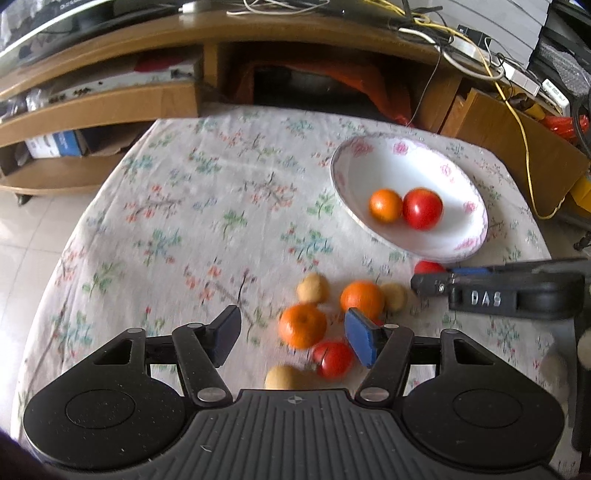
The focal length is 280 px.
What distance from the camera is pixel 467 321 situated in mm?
217

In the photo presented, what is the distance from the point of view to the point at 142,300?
0.625 feet

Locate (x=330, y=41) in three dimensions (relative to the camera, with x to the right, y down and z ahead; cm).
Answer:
(4.8, -28.2, 29.4)

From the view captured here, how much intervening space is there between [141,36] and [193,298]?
0.35 metres

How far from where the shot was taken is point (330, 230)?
10.21 inches

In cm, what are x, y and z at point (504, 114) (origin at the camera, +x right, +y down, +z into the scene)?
(35.6, -23.1, 32.8)

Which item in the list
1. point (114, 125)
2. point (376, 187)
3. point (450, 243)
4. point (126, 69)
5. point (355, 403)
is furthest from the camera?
point (114, 125)

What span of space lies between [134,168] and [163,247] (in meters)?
0.13

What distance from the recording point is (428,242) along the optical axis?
0.25m

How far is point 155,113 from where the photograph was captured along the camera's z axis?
334mm

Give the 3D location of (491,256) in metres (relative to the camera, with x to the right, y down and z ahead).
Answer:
(0.227, 0.008, 0.261)

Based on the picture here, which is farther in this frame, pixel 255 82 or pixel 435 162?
pixel 255 82

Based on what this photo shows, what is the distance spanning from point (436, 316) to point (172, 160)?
322 mm

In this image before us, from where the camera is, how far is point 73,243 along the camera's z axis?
0.20 metres

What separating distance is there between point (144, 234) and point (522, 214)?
477mm

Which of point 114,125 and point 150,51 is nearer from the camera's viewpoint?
point 150,51

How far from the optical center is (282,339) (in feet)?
0.64

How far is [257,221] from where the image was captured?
253mm

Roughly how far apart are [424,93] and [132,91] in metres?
0.55

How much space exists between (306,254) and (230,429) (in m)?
0.20

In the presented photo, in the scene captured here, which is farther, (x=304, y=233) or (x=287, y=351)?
(x=304, y=233)

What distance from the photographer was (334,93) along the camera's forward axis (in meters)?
0.43

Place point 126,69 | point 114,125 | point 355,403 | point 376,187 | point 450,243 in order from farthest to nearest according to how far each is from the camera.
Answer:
1. point 114,125
2. point 126,69
3. point 376,187
4. point 450,243
5. point 355,403
